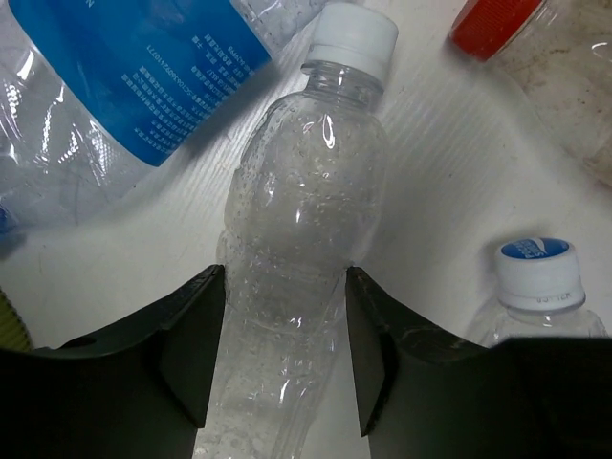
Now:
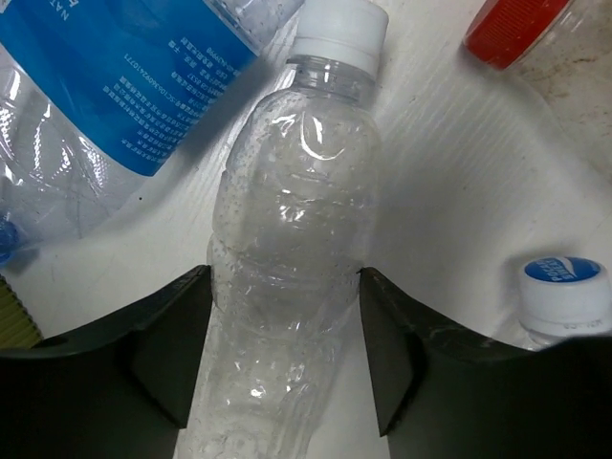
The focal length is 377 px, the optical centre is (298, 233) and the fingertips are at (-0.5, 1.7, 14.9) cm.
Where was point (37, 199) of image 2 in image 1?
[41, 181]
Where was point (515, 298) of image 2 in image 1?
[494, 282]
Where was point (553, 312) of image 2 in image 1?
[527, 287]
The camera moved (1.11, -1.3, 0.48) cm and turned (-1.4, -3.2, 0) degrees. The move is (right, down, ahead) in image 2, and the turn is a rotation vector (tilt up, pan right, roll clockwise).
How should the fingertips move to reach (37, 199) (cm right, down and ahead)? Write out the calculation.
Match in image 1: (41, 181)
Lens distortion: small
Without the rotation = (41, 181) rotated by (1.4, 3.2, 0) degrees = (70, 174)
Disparity in x = 70 - 37 = 33 px
Pixels from centre = 70 - 298 = -228 px
Depth = (focal length * move right - pixels from centre * move ahead) / disparity = (377 * 1.11 - (-228) * 0.48) / 33 = (418.47 - (-109.44)) / 33 = 527.91 / 33 = 16.0 cm
Right of the camera = (x - centre x) * depth / focal length = (37 - 298) * 16.0 / 377 = -11.1 cm
Down from the camera = (y - centre y) * depth / focal length = (199 - 233) * 16.0 / 377 = -1.4 cm
From the fingertips = (right, down, depth) - fingertips = (-11.1, -1.4, 16.0) - (-0.5, 1.7, 14.9) = (-10.6, -3.1, 1.1) cm
Between the fingers? no
